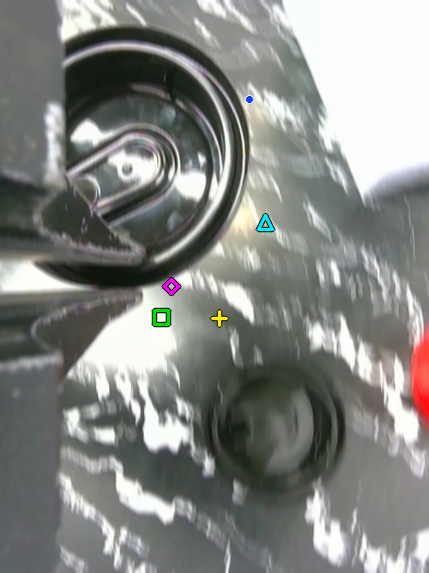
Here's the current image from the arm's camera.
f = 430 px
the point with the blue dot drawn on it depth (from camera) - 417 mm.
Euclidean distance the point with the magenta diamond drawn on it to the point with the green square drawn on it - 29 mm.
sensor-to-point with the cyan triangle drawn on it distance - 387 mm.
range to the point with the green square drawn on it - 369 mm.
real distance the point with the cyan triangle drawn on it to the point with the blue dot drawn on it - 129 mm.
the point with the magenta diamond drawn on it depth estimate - 375 mm.
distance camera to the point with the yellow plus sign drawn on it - 368 mm.
